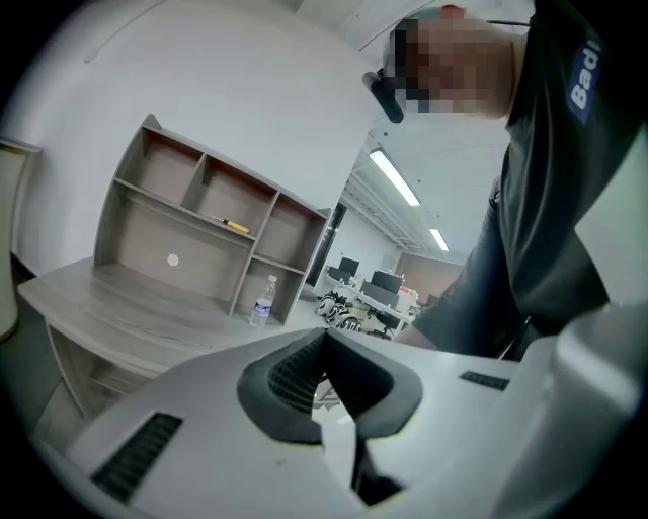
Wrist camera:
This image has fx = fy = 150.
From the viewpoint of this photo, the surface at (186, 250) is 0.506 m away.
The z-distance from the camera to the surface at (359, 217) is 4.279 m.
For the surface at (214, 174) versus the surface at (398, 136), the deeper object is the surface at (398, 136).
